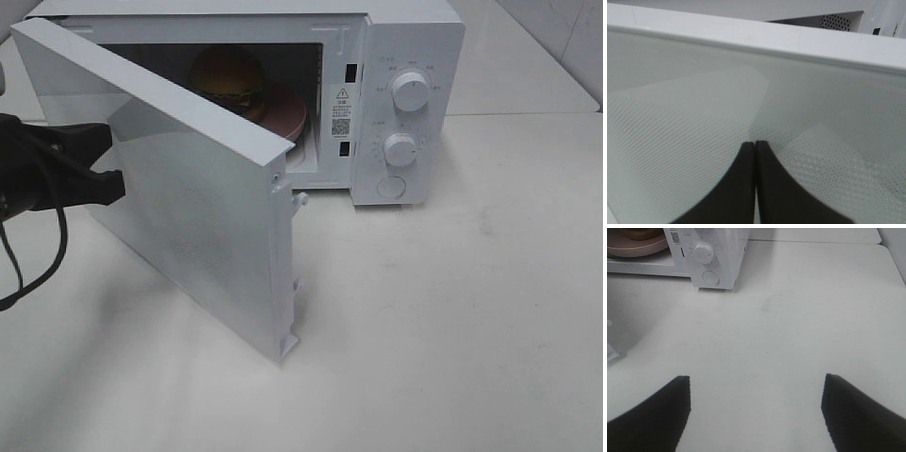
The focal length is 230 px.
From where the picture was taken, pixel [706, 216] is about 6.1 centimeters away.
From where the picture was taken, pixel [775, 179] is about 8.2 centimeters away.
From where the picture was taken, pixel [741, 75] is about 10.4 centimeters away.
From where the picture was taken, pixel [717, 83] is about 10.9 centimeters away.
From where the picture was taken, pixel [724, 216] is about 6.1 centimeters away.
